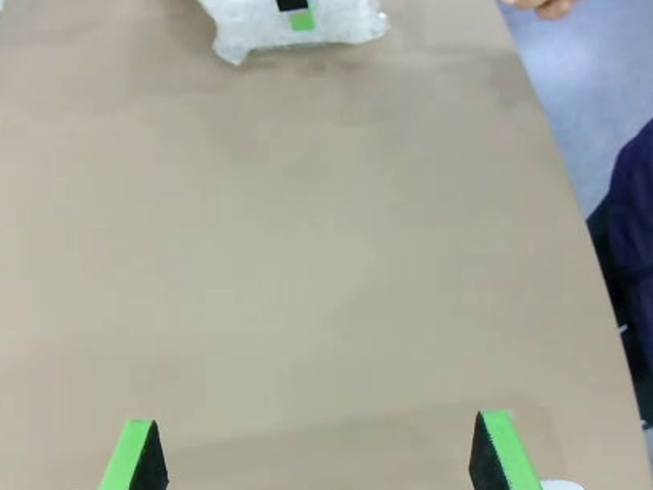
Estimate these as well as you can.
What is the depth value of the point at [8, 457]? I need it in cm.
About 42.8 centimetres from the camera.
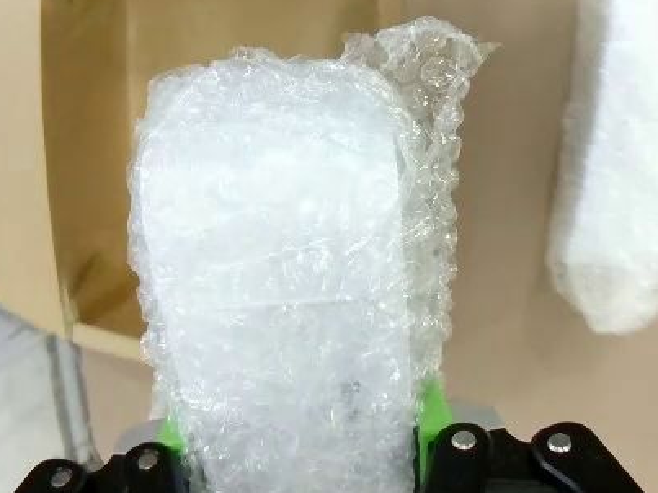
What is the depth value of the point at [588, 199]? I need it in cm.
About 25.2 centimetres from the camera.
